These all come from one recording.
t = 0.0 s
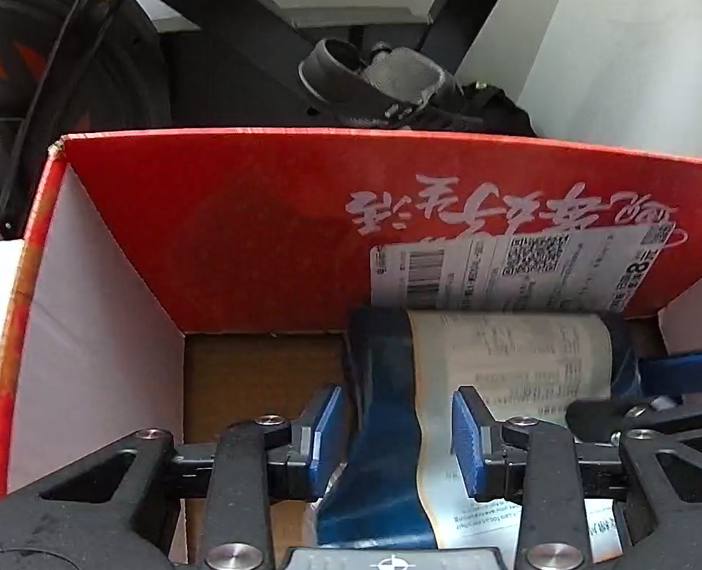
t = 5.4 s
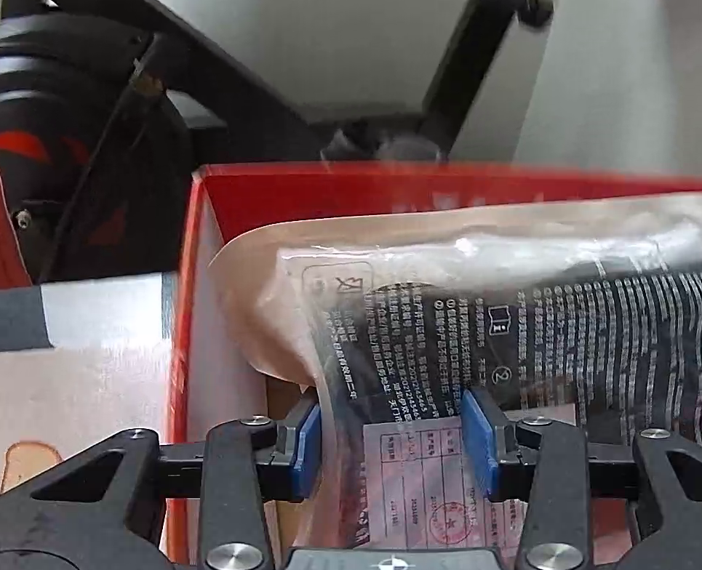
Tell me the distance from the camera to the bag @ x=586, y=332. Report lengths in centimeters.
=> 15.5 centimeters.
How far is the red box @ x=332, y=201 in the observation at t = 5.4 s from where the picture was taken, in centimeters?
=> 25.5 centimeters.
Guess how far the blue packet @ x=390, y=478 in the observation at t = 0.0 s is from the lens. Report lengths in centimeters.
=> 17.8 centimeters.
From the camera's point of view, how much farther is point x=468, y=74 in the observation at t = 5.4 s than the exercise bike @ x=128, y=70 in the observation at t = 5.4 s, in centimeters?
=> 9.1 centimeters.
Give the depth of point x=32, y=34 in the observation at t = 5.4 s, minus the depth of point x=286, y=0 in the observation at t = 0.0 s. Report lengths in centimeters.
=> -28.1 centimeters.
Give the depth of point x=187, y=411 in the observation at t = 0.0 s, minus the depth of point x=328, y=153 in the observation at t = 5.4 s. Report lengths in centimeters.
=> -32.2 centimeters.
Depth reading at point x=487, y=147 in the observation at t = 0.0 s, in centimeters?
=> 15.9 centimeters.
